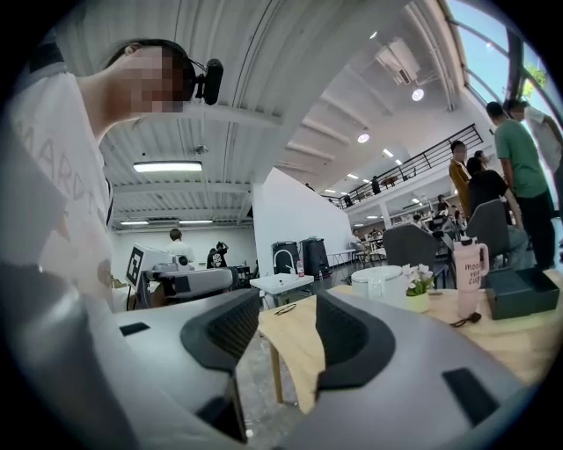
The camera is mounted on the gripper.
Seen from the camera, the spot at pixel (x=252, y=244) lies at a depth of 4811 mm.
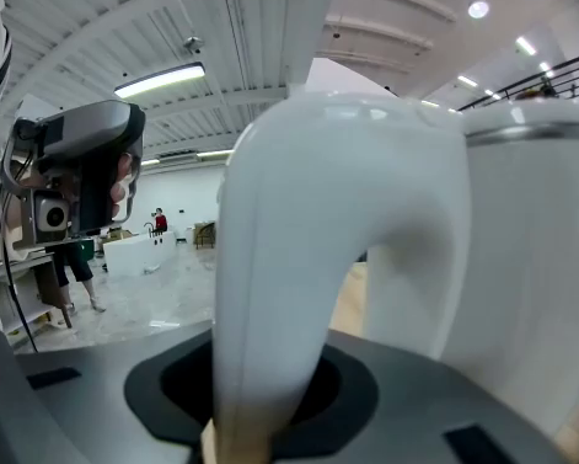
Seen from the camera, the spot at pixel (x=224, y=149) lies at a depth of 3922 mm.
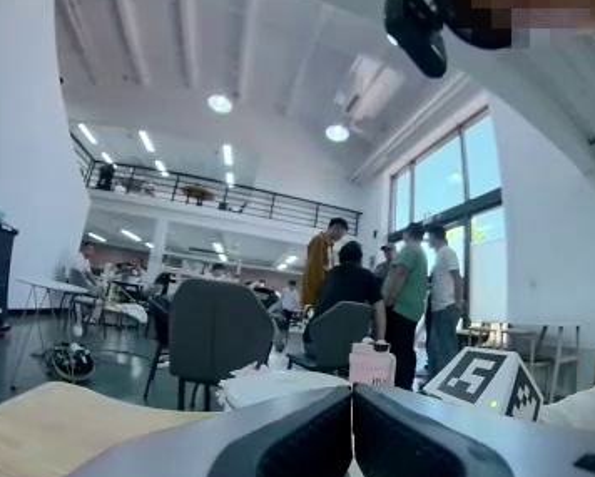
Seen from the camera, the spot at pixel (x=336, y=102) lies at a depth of 5002 mm.
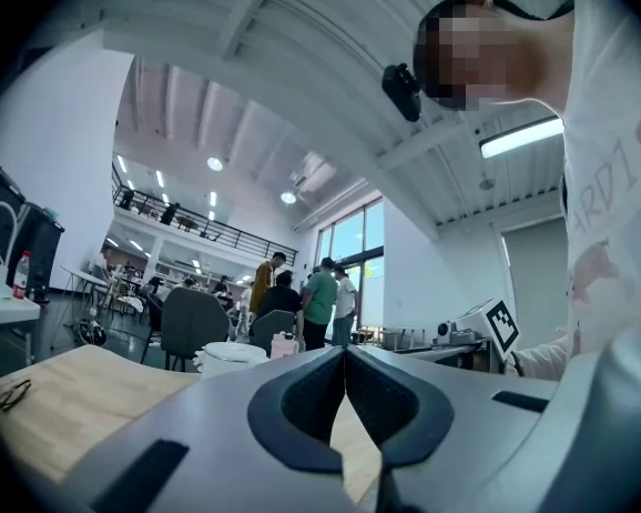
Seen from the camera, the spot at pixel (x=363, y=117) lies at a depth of 1357 mm.
